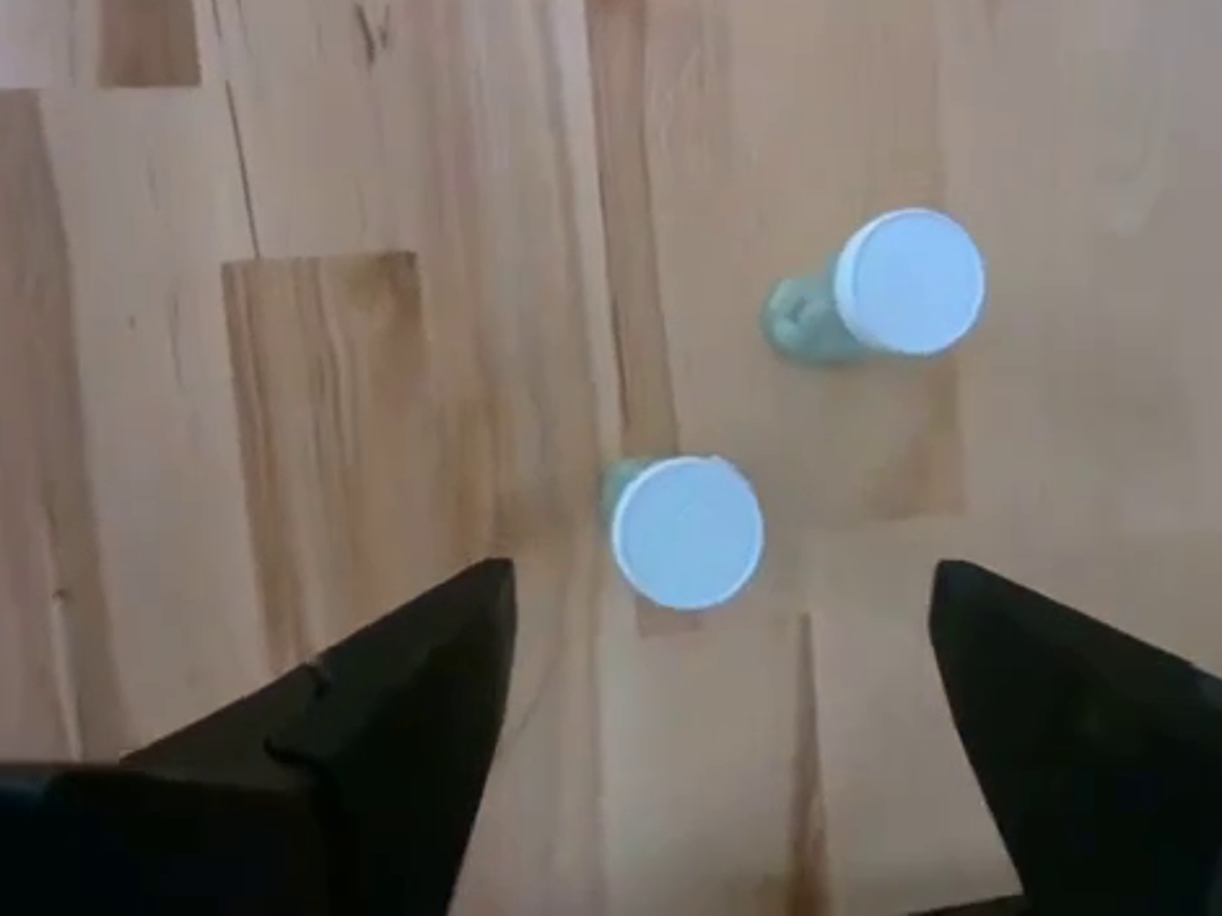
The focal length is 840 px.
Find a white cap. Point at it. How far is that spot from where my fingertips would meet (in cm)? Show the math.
Where the fingertips would meet: pixel (742, 602), depth ≈ 11.0 cm
White cap: pixel (909, 284), depth ≈ 15.3 cm
Forward = object depth - fingertip depth = 15.3 - 11.0 = 4.3 cm
Right of the fingertips ≈ 3.5 cm
Down from the fingertips ≈ -5.0 cm
Distance = √(forward² + right² + down²) = √(4.3² + 3.5² + (-5.0)²) = 7.5 cm
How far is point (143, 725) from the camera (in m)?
0.193
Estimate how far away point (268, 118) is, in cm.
19.3
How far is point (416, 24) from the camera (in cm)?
19.7
